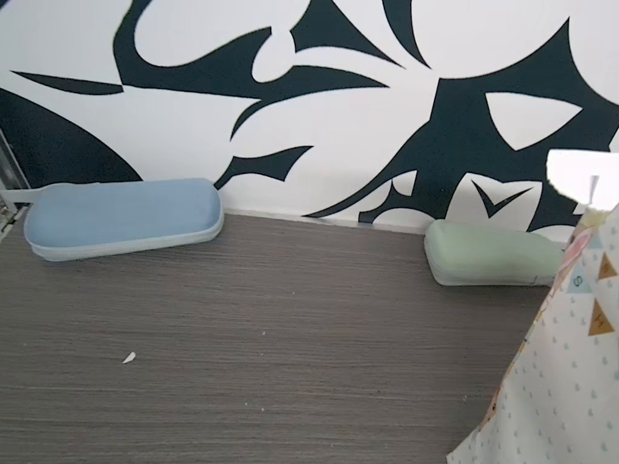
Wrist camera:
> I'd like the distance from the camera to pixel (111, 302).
roughly 0.430 meters
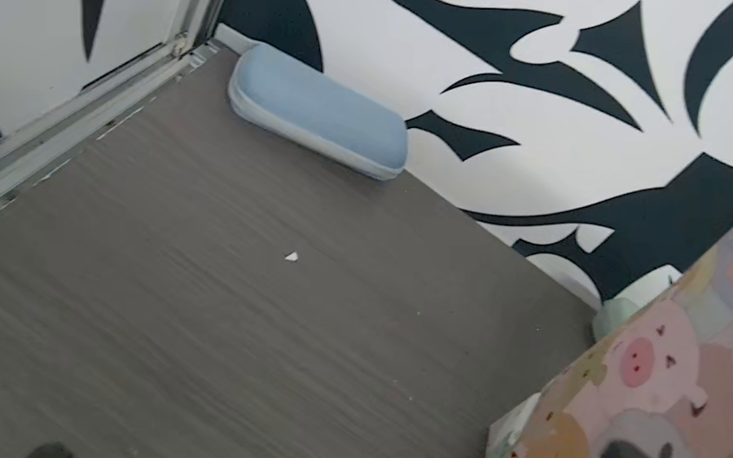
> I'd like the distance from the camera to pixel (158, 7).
roughly 0.503 meters
